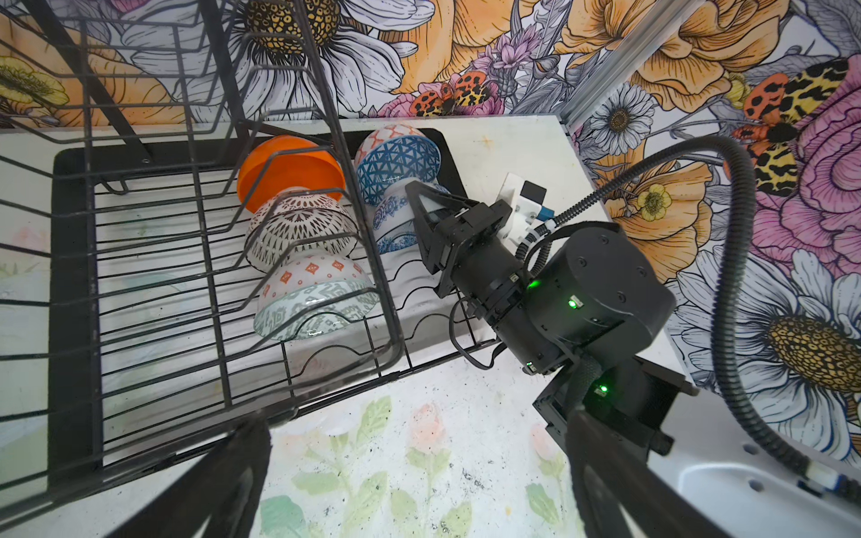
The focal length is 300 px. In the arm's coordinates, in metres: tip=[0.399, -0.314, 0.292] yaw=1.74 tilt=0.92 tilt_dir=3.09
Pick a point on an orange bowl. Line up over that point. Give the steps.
Orange bowl: at (288, 171)
Going straight down, the gripper lands at: (344, 414)
Gap right in the picture ~ -0.083 m
Gap up in the picture ~ 0.212 m
Picture right, in the arm's axes = (cos(yaw), sin(yaw)) = (cos(1.74), sin(1.74)) = (-0.168, 0.986)
Picture up, in the arm's axes = (-sin(yaw), cos(yaw)) = (-0.986, -0.168)
Move = gap right * picture right + gap up * picture up = -0.083 * (-0.168, 0.986) + 0.212 * (-0.986, -0.168) = (-0.195, -0.117) m
New position = tip + move = (0.399, -0.314) + (-0.195, -0.117) = (0.204, -0.431) m
Distance to move = sqrt((-0.195)**2 + (-0.117)**2) = 0.227 m
Already lined up (within 0.02 m)? 0.227 >= 0.02, so no
